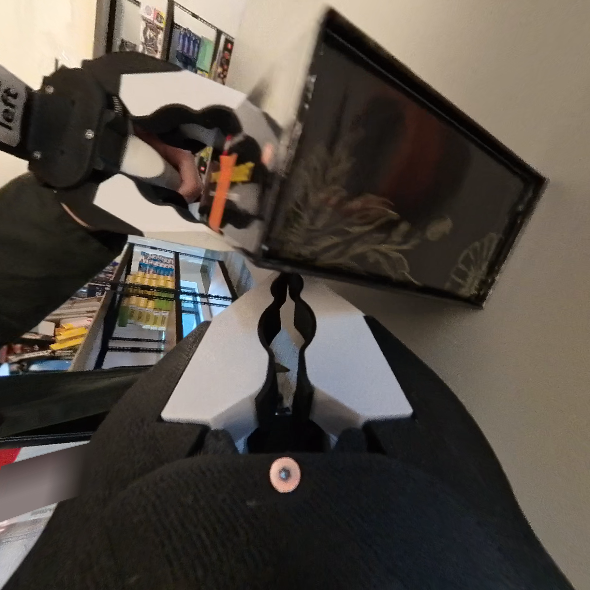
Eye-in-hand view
what's the real distance the spot at pixel x=220, y=2 to the spot at pixel x=231, y=81
Tell me briefly. I get 356.9 centimetres.
how far past the spot at pixel x=545, y=414 is the spot at pixel x=220, y=2, depth-wise
Tell me briefly. Approximately 318.9 centimetres.
How far would I have to move to get from the spot at pixel x=293, y=235 to the spot at pixel x=579, y=21 in a straight line? Tell me briefly. It's about 15.3 centimetres.
